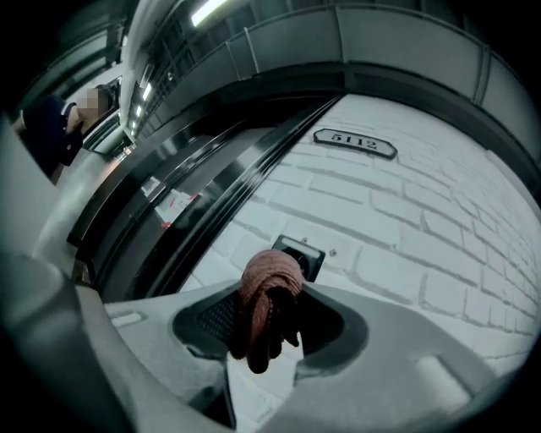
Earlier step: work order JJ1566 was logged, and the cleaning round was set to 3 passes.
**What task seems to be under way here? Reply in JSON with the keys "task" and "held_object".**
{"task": "possibly wiping the wall or a small dark fixture on it with a cloth", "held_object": "reddish-brown cloth"}

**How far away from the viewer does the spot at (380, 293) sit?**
12.8 cm.

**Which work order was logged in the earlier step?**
JJ1566

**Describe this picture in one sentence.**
A gripper holds a bunched reddish-brown cloth in front of a white brick wall with a 5112 plate, beside a dark door, with a person off to the left.

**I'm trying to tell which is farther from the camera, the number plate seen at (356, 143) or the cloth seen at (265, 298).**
The number plate.

